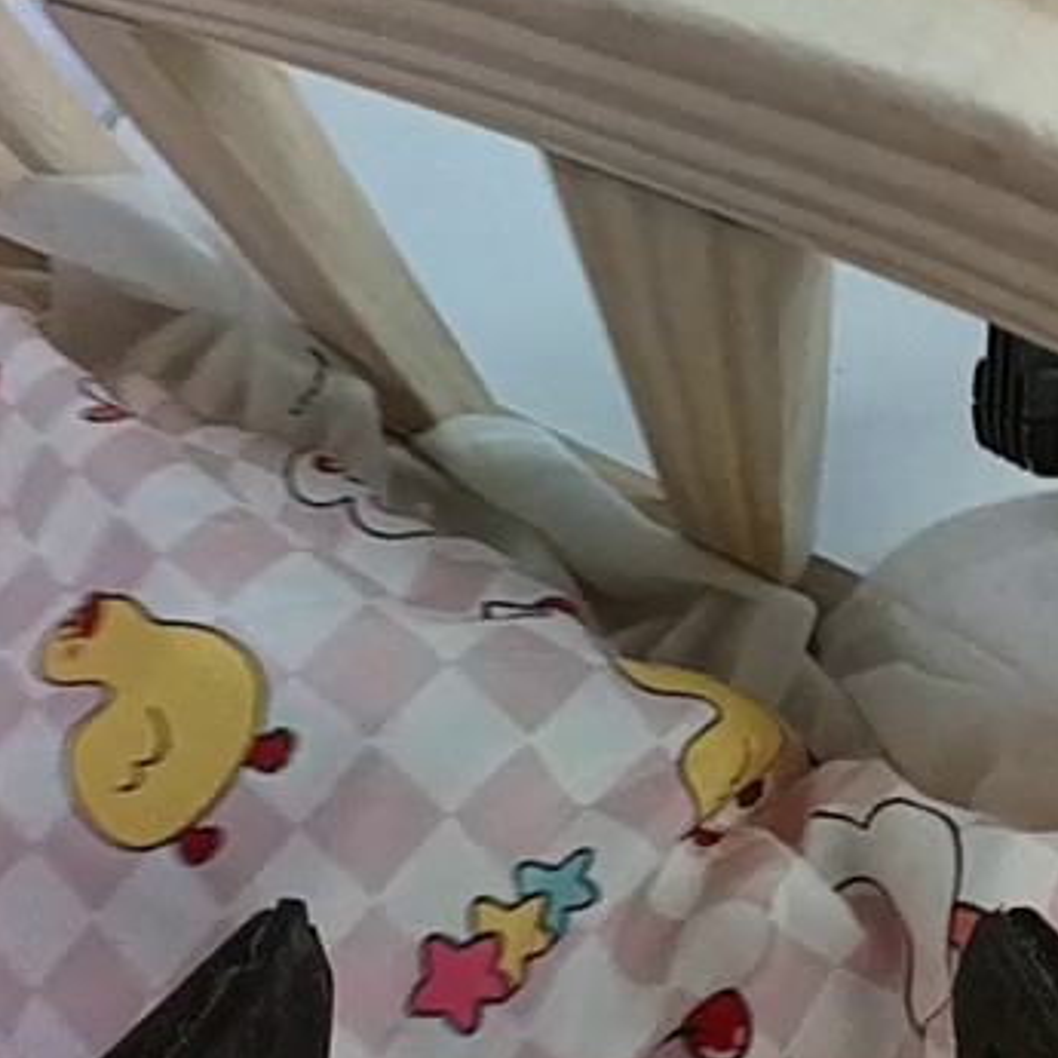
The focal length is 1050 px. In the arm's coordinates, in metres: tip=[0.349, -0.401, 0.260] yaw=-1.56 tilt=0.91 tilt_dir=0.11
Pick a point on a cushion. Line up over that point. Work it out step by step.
Cushion: pixel (636, 949)
Where the gripper would land: (690, 957)
Offset right in the picture ≈ -0.008 m
Offset up in the picture ≈ 0.001 m
Picture right, in the arm's axes = (cos(yaw), sin(yaw)) = (cos(-1.56), sin(-1.56)) = (0.011, -1.000)
Picture up, in the arm's axes = (-sin(yaw), cos(yaw)) = (1.000, 0.011)
Move = offset right × picture right + offset up × picture up = -0.008 × (0.011, -1.000) + 0.001 × (1.000, 0.011) = (0.001, 0.008) m
Target = tip + move = (0.349, -0.401) + (0.001, 0.008) = (0.350, -0.393) m
Distance to move = √(0.001² + 0.008²) = 0.008 m
Lined up to begin with (within 0.02 m)? 0.008 < 0.02, so yes
